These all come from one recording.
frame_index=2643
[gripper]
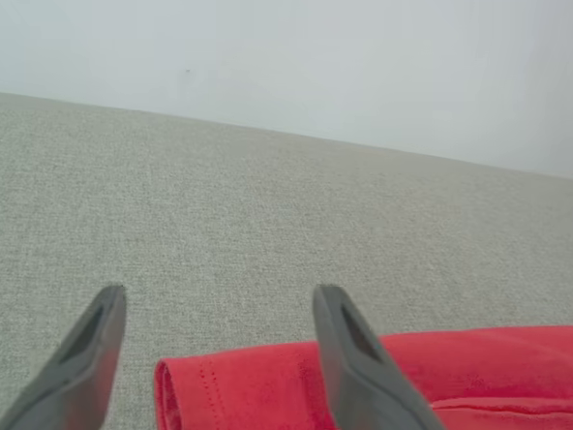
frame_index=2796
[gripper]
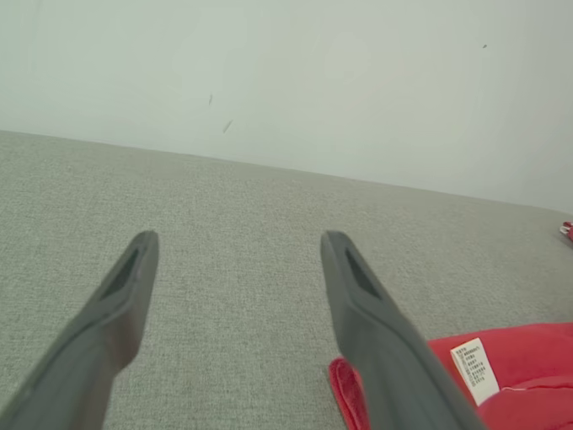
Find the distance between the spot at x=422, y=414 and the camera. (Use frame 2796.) It's about 6.2 centimeters away.
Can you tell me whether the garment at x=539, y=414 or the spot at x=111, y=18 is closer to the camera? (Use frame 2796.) The closer one is the garment at x=539, y=414.
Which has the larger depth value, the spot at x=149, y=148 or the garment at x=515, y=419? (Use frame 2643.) That would be the spot at x=149, y=148.
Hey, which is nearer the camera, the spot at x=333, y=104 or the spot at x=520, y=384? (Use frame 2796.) The spot at x=520, y=384 is closest.
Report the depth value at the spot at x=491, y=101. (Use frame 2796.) Around 70.1 centimeters.
